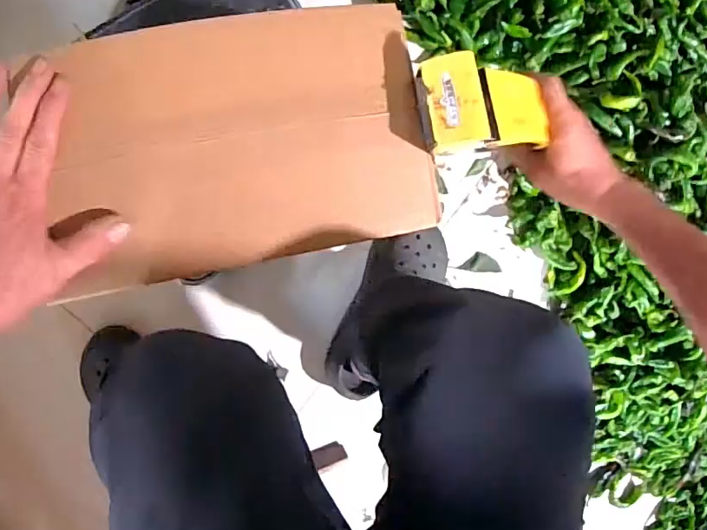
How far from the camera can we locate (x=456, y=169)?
0.764 metres

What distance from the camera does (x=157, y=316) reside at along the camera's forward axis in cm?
67.6

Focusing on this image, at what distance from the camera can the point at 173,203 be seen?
1.069ft

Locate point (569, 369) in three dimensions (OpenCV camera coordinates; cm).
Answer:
(12.1, 5.9, 27.8)

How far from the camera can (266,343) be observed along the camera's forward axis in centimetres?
71.6

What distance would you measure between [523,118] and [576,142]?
0.206ft

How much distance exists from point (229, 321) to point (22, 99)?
1.510 feet

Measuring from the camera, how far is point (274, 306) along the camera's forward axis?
2.385 ft

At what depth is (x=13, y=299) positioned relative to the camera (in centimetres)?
27.2

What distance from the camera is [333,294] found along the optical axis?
74.5 cm

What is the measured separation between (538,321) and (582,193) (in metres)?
0.195

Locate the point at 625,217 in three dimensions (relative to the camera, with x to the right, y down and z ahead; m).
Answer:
(0.229, -0.039, 0.408)

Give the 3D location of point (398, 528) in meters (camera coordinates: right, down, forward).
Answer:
(0.028, 0.171, 0.314)

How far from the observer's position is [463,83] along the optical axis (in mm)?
331

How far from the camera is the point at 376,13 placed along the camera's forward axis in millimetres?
351

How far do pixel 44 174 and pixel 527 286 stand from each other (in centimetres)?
70.6

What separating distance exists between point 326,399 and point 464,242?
12.14 inches

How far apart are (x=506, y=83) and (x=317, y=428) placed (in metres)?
0.559
